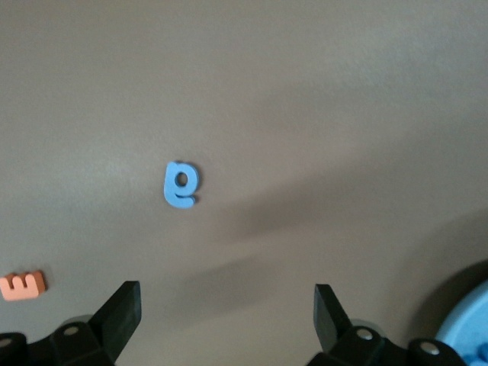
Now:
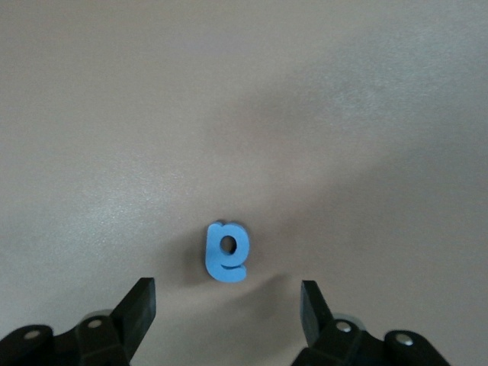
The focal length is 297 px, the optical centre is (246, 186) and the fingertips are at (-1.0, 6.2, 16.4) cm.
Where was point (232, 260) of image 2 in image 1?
[184, 191]
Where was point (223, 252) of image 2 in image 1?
[176, 184]
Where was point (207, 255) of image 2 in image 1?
[165, 185]
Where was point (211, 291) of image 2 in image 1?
[167, 214]
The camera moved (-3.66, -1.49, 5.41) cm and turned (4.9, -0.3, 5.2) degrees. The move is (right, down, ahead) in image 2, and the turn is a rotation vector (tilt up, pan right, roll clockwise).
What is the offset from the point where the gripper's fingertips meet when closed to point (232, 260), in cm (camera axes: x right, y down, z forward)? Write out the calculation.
In image 1: (184, 191)
Lens distortion: small
With the camera's turn undone = (184, 191) rotated by (-4.9, 0.3, -5.2) degrees = (187, 222)
Shift in x = 187 - 232 = -45 px
Pixels from centre = 187 - 246 = -59 px
Depth = (focal length * move right - pixels from centre * move ahead) / shift = (297 * (-3.66) - (-59) * 5.41) / (-45) = (-1087.02 - (-319.19)) / (-45) = -767.83 / (-45) = 17.1 cm
Right of the camera = (x - centre x) * depth / focal length = (232 - 246) * 17.1 / 297 = -0.8 cm
Down from the camera = (y - centre y) * depth / focal length = (260 - 186) * 17.1 / 297 = 4.3 cm
From the fingertips = (right, down, depth) - fingertips = (-0.8, 4.3, 17.1) - (-1.0, 6.2, 16.4) = (0.2, -1.9, 0.7) cm
Between the fingers? no
